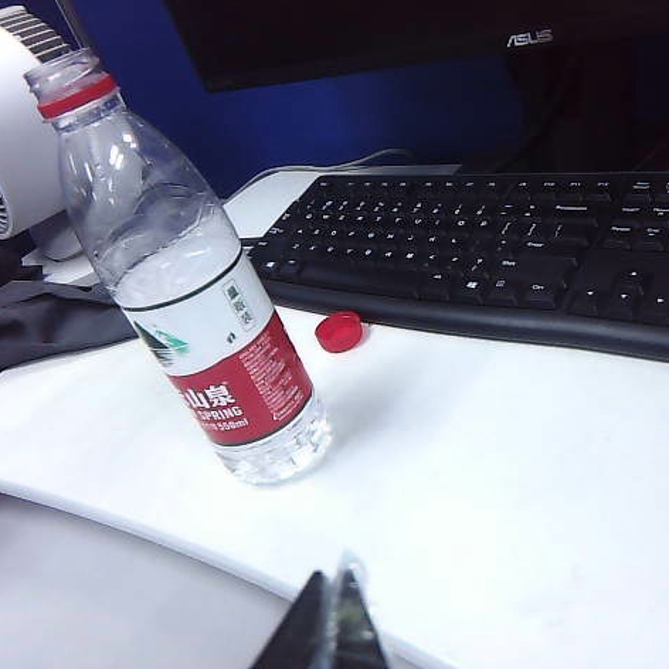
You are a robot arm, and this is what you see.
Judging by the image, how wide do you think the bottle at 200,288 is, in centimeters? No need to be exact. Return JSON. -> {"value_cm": 6}
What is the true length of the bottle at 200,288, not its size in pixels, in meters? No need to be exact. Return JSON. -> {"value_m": 0.22}
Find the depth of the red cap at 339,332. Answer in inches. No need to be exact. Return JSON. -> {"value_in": 18}
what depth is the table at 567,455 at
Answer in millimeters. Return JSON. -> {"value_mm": 319}
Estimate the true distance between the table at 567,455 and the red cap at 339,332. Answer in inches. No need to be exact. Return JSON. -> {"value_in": 7}
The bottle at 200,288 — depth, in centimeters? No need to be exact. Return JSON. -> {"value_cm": 28}
